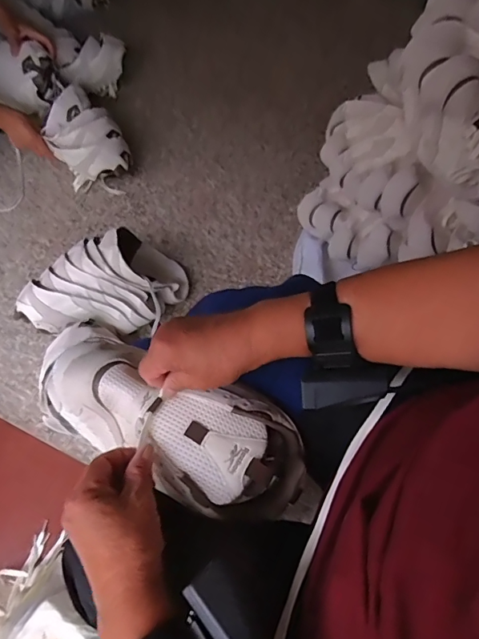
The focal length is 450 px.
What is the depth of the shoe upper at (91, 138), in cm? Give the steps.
Endpoints: (53, 101), (105, 186)
Real size ~ 24.2 cm
Size in pixels = sqrt((105 - 53)**2 + (186 - 101)**2) = 100 px
Depth = focal length * real size / size in pixels = 450 * 24.2 / 100 = 108.9 cm
